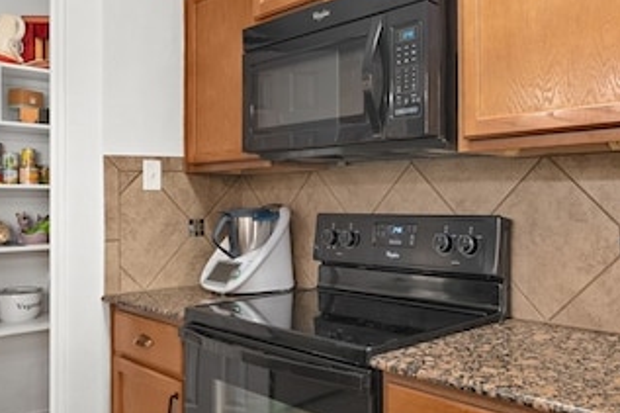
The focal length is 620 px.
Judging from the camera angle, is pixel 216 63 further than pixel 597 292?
Yes

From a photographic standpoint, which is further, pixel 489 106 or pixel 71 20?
pixel 71 20

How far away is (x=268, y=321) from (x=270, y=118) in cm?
65

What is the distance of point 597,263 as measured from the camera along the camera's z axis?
1536 millimetres

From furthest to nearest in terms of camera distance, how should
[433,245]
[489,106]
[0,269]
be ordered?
[0,269] > [433,245] > [489,106]

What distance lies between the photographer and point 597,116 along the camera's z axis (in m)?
1.26

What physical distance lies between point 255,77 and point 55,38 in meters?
0.82

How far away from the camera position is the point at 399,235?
6.31 feet

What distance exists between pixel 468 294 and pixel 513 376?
0.61 metres

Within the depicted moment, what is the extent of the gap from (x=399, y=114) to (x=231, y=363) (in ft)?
2.61

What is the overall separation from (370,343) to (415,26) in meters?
0.76

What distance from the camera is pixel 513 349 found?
1.36 m

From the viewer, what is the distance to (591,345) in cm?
138

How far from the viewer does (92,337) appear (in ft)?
7.54

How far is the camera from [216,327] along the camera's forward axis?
5.68 feet

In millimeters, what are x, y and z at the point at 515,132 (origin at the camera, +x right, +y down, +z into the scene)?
(473, -170, 1403)

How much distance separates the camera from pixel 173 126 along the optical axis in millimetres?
2494

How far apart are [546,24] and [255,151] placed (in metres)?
0.98

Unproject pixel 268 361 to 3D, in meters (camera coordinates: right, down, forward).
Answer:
(-0.10, 0.38, 1.54)

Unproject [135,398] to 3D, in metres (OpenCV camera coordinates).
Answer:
(-0.60, 0.66, 2.16)

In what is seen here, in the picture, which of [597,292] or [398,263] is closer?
[597,292]

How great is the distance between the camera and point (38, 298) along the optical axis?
3157 mm

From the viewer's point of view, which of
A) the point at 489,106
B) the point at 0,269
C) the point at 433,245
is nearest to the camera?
the point at 489,106
